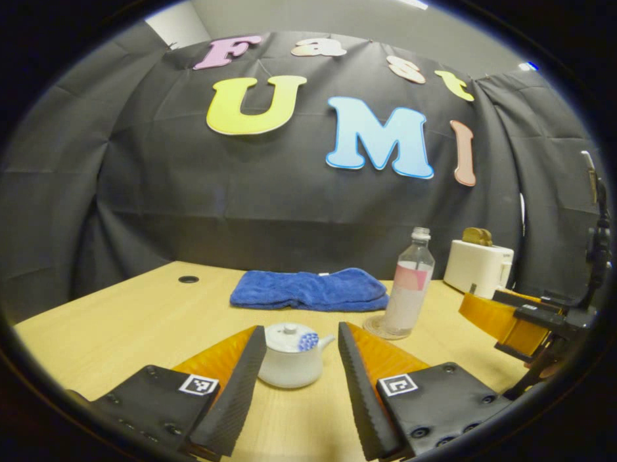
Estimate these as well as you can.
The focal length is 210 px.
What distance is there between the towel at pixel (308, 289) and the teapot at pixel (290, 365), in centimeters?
approx. 27.5 centimeters
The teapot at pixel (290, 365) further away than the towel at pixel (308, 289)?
nope
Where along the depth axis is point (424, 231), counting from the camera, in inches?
approx. 11.8 inches
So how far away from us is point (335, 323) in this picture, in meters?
approx. 0.359 meters
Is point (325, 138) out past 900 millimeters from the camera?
nope
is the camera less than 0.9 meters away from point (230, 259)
yep
